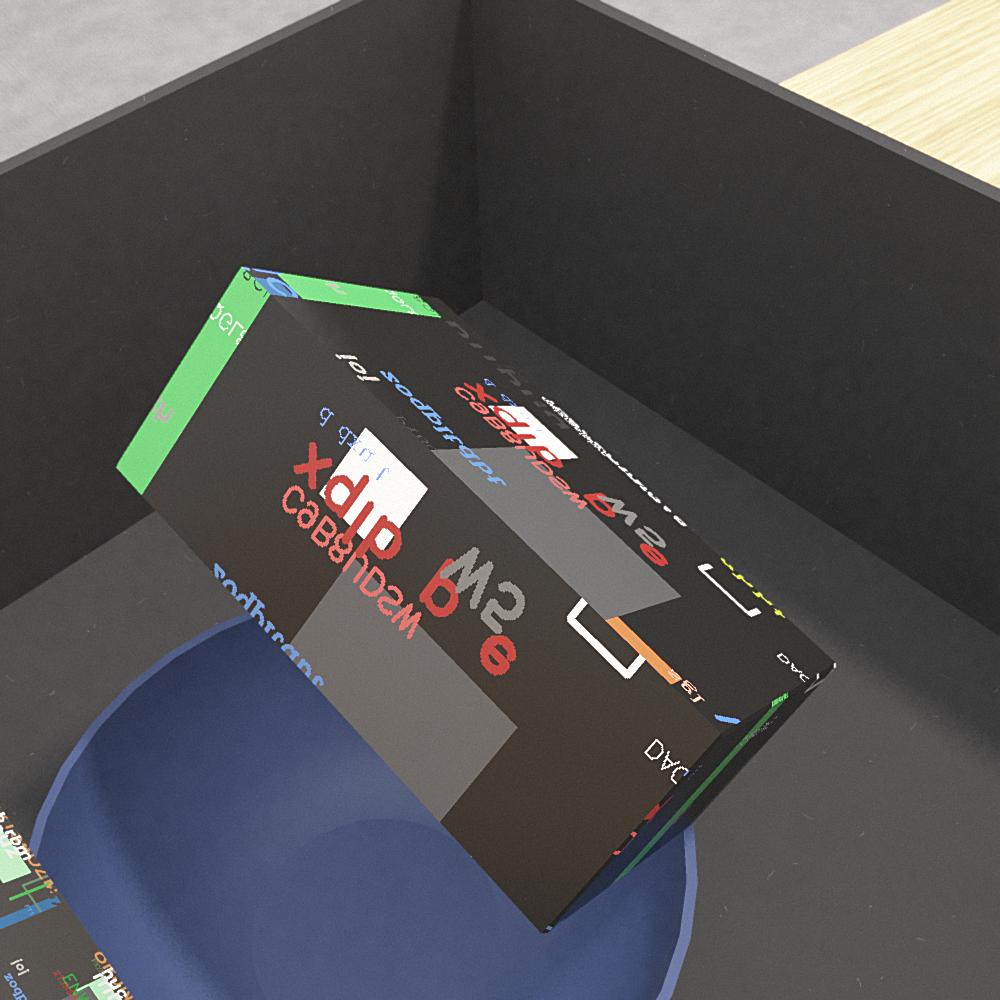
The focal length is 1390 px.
please estimate depth for the point at x=81, y=410
I need it in meters. Tell me briefly.
It's roughly 0.500 metres from the lens.
please estimate depth for the box at pixel x=468, y=579
I need it in meters. Tell me briefly.
It's roughly 0.315 metres from the lens.
please estimate depth for the point at x=190, y=526
I need it in meters. Tell me briefly.
It's roughly 0.351 metres from the lens.
please estimate depth for the point at x=111, y=693
I need it in meters. Tell me briefly.
It's roughly 0.498 metres from the lens.
please estimate depth for the point at x=725, y=798
I need it in meters. Tell me briefly.
It's roughly 0.464 metres from the lens.
